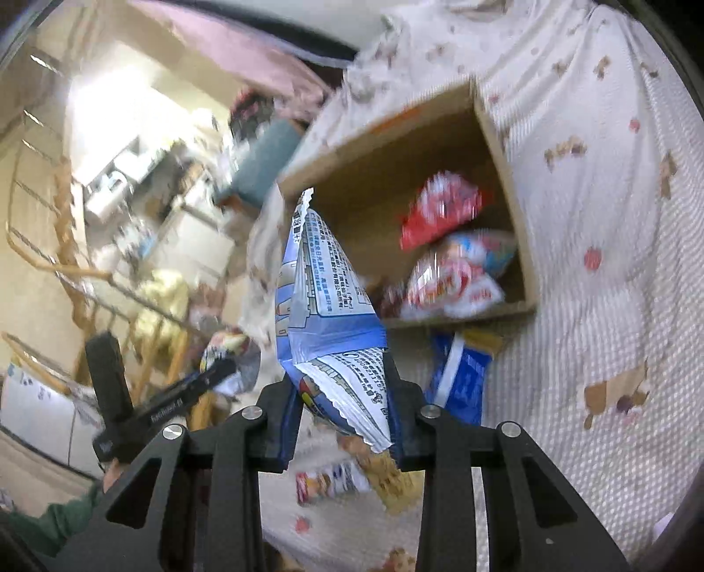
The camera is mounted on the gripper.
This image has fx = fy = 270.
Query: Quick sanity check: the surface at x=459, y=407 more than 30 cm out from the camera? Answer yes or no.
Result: no
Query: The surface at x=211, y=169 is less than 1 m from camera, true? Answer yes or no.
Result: no
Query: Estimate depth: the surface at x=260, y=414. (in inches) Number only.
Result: 3.0
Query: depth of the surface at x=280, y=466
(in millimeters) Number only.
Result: 64
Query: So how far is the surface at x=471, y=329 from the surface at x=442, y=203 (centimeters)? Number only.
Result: 12.1
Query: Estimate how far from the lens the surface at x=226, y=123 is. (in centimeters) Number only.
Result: 253.8
